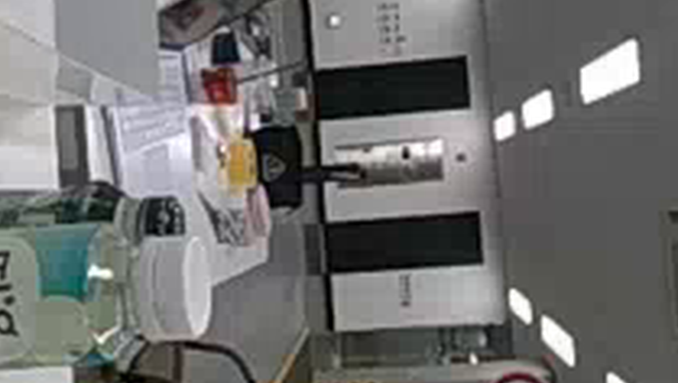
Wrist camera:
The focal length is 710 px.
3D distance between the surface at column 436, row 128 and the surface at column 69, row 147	6.56 m
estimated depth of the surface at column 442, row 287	7.31 m
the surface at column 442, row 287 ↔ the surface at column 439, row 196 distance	0.94 m
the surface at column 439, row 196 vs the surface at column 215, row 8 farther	the surface at column 439, row 196
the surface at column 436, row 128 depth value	7.24 m
